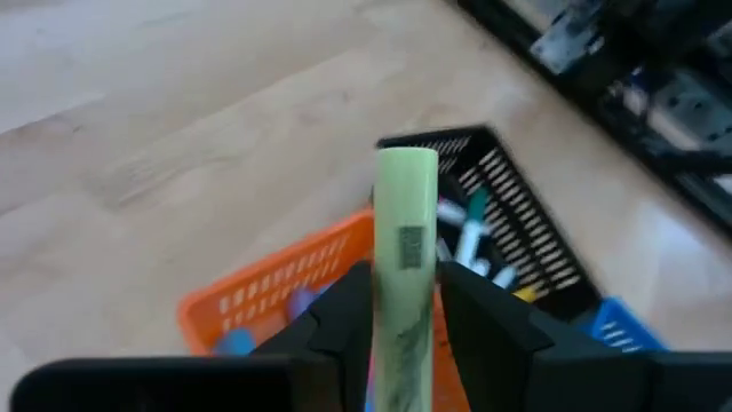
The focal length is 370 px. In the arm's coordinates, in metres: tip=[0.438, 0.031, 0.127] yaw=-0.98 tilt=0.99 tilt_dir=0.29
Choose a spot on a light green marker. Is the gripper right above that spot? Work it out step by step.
Light green marker: pixel (403, 245)
Where the gripper would land: (403, 274)
Gap right in the picture ≈ -0.008 m
Gap up in the picture ≈ 0.001 m
Picture right, in the arm's axes = (cos(yaw), sin(yaw)) = (cos(-0.98), sin(-0.98)) = (0.557, -0.830)
Picture up, in the arm's axes = (-sin(yaw), cos(yaw)) = (0.830, 0.557)
Move = gap right × picture right + gap up × picture up = -0.008 × (0.557, -0.830) + 0.001 × (0.830, 0.557) = (-0.004, 0.007) m
Goal = tip + move = (0.438, 0.031) + (-0.004, 0.007) = (0.434, 0.038) m
Distance to move = √((-0.004)² + 0.007²) = 0.008 m
Lined up (within 0.02 m)? 0.008 < 0.02, so yes
